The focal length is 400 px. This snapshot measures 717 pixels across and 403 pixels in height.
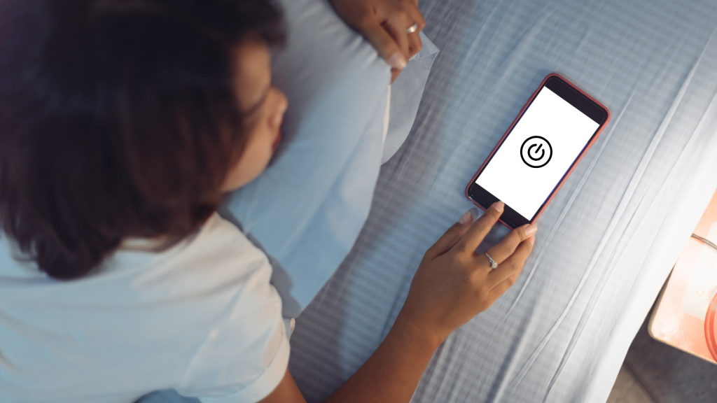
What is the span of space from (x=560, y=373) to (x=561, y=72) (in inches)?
18.3

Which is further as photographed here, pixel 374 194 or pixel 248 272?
pixel 374 194

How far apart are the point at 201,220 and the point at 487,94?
0.48 m

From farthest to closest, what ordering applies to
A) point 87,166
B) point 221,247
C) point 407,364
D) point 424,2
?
point 424,2 → point 407,364 → point 221,247 → point 87,166

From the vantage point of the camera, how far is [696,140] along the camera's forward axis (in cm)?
63

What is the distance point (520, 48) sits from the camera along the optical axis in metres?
0.64

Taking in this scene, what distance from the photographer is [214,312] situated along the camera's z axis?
0.44m

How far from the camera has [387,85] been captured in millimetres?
507

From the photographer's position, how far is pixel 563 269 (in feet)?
1.98

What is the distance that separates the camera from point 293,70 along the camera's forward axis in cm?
47

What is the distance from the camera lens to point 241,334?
0.45 metres

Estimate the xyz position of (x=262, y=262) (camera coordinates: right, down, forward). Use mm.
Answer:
(-119, 76, 496)

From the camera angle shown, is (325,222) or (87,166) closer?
(87,166)

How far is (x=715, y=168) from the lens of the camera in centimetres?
65

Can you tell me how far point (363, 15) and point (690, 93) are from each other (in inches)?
21.3

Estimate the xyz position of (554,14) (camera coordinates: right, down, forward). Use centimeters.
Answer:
(32, -30, 65)

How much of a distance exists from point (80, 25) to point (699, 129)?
82 centimetres

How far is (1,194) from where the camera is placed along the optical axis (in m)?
0.40

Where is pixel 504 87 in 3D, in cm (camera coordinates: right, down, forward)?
(24, -18, 64)

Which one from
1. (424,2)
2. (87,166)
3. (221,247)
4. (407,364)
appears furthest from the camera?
(424,2)

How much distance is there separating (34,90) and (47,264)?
0.62 ft

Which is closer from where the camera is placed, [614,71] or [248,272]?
[248,272]

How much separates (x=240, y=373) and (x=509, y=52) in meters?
0.61
